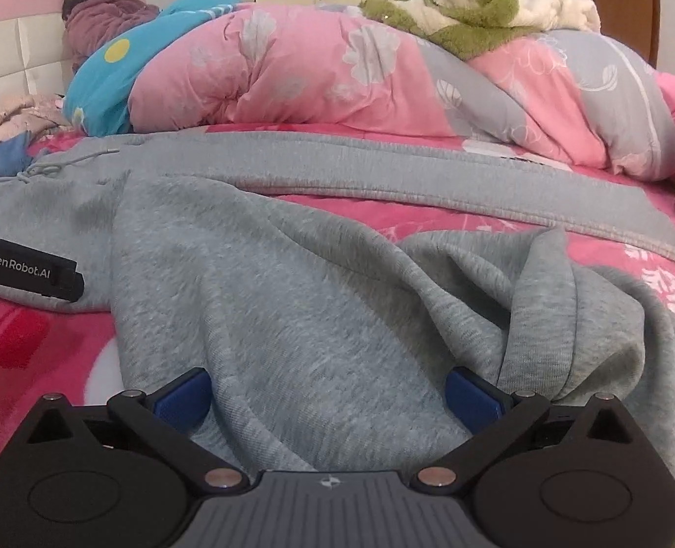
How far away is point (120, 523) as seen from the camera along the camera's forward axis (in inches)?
1.52

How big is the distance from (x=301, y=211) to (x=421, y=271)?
10.2 cm

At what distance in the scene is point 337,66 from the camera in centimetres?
49.7

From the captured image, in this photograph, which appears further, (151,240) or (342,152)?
(342,152)

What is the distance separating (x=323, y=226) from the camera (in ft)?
0.72

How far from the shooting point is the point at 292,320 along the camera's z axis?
17.0cm

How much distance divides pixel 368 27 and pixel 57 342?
1.899ft

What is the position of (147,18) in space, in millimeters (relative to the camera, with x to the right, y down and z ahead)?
(-592, -817, 836)

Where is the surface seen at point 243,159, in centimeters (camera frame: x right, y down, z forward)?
(-10.7, -13.1, 39.7)

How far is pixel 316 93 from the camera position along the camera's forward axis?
0.51 m

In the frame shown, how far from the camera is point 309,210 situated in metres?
0.24

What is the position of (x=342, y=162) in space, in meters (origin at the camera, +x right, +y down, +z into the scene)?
(0.006, -0.131, 0.418)

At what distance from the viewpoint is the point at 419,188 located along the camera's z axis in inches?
13.75

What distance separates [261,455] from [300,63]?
0.53 metres

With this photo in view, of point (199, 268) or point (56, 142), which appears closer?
point (199, 268)

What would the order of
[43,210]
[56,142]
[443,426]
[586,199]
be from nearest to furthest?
[443,426] → [43,210] → [586,199] → [56,142]

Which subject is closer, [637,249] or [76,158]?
[637,249]

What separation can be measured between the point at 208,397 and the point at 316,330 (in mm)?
60

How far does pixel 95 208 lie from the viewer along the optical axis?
250mm

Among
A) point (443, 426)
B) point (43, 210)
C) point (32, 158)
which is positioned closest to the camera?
point (443, 426)

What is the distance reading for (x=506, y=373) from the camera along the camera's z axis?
0.390ft

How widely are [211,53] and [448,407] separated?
598 millimetres

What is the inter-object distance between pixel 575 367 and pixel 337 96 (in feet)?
1.69
